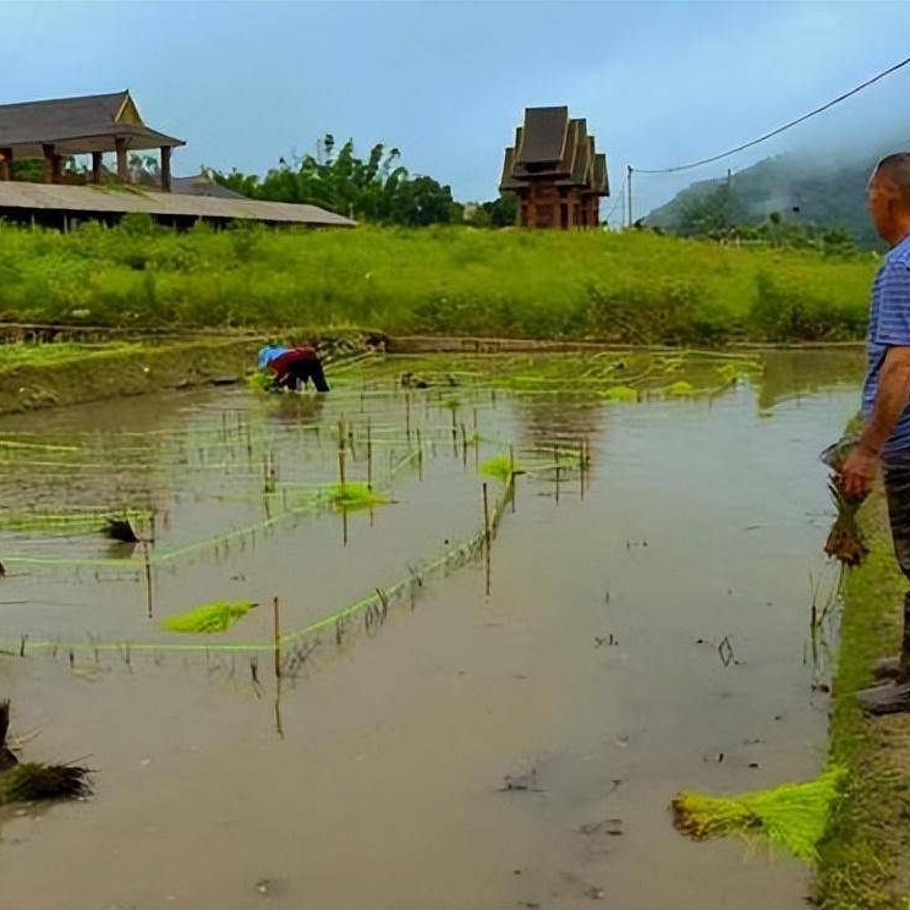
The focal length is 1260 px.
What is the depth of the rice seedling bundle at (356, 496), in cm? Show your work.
Opposite edges: (330, 502), (389, 498)
Physical size ≈ 34.7 cm
Size in pixels = sqrt((389 - 330)^2 + (502 - 498)^2) = 59 px
Distance from the camera = focal length * physical size / size in pixels = 1260 * 34.7 / 59 = 741.1 cm
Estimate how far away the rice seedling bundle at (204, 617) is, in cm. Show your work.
Opposite edges: (163, 620), (255, 608)
Physical size ≈ 37.3 cm
Size in pixels = sqrt((255 - 163)^2 + (620 - 608)^2) = 93 px
Distance from the camera = focal length * physical size / size in pixels = 1260 * 37.3 / 93 = 505.4 cm
